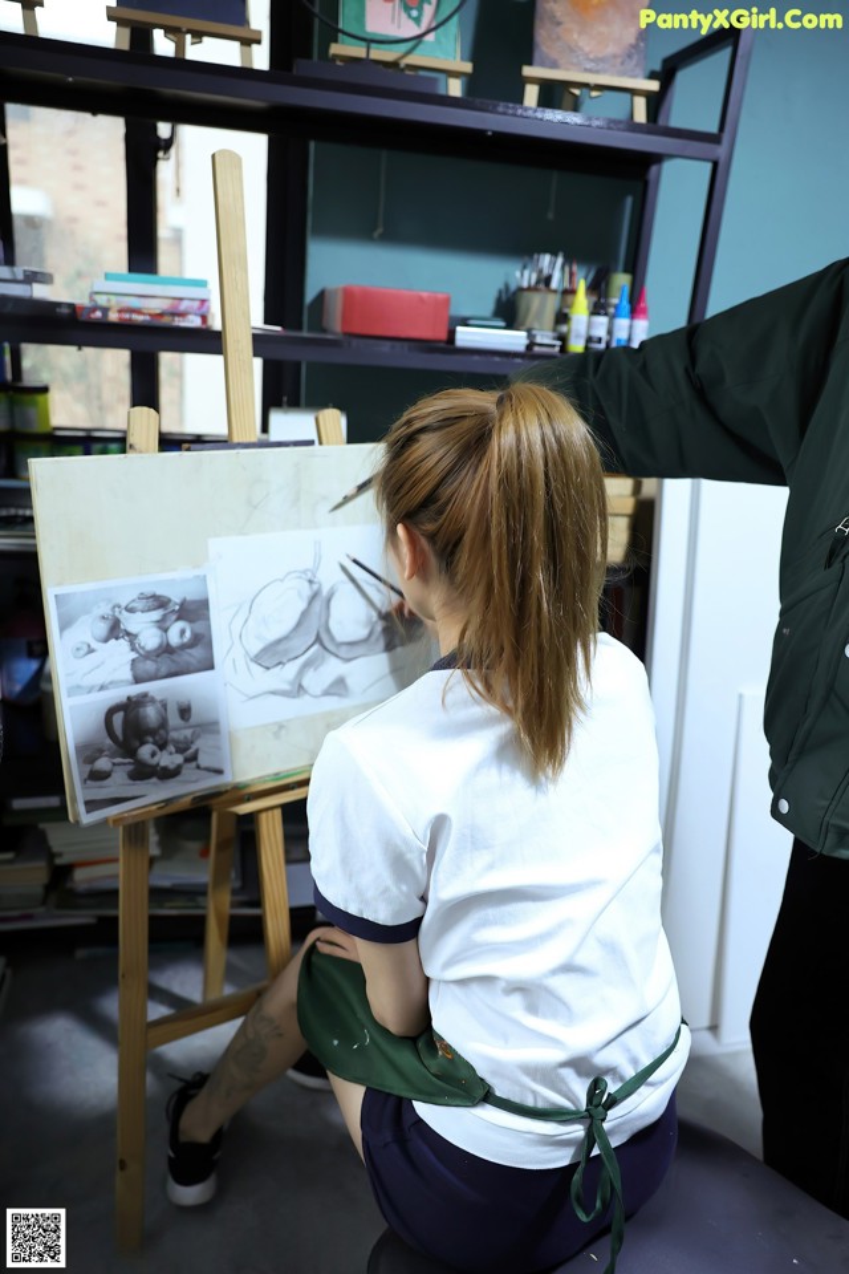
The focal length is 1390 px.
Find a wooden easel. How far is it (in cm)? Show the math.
Position in the image: (222, 804)
Edges: (134, 1242), (238, 159)
Size in the image = √((238 - 134)² + (1242 - 159)²) = 1088 px
Real size ≈ 147.3 cm
Distance = focal length · real size / size in the image = 1390 · 147.3 / 1088 = 188.2 cm
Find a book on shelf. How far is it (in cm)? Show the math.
Position in the image: (138, 316)
Edges: (76, 309), (207, 321)
Size in the image = √((207 - 76)² + (321 - 309)²) = 132 px
Real size ≈ 20.9 cm
Distance = focal length · real size / size in the image = 1390 · 20.9 / 132 = 220.1 cm
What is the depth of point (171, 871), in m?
2.504
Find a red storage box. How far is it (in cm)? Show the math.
Position in the image: (386, 312)
Edges: (324, 307), (447, 317)
Size in the image = √((447 - 324)² + (317 - 307)²) = 123 px
Real size ≈ 21.2 cm
Distance = focal length · real size / size in the image = 1390 · 21.2 / 123 = 239.6 cm
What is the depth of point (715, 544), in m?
2.272
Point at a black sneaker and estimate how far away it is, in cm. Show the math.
Position in the image: (190, 1153)
Edges: (186, 1079), (193, 1206)
Size in the image = √((193 - 186)² + (1206 - 1079)²) = 127 px
Real size ≈ 18.5 cm
Distance = focal length · real size / size in the image = 1390 · 18.5 / 127 = 202.5 cm
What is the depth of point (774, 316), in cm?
174.6
